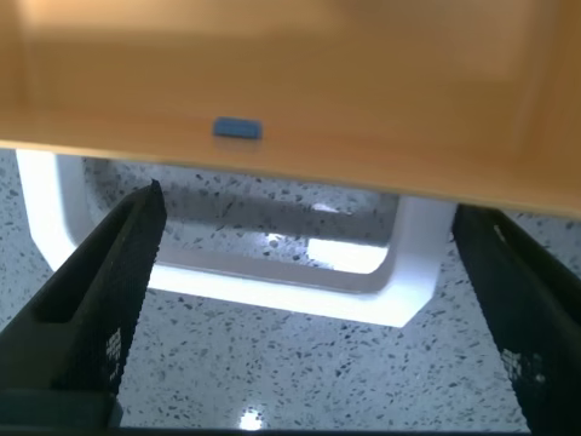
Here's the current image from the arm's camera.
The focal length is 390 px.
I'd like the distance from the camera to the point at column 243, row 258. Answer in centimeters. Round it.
16 centimetres

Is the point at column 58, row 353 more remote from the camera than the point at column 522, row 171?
No

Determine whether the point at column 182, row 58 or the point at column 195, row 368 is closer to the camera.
The point at column 182, row 58

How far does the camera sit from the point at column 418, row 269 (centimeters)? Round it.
14 centimetres

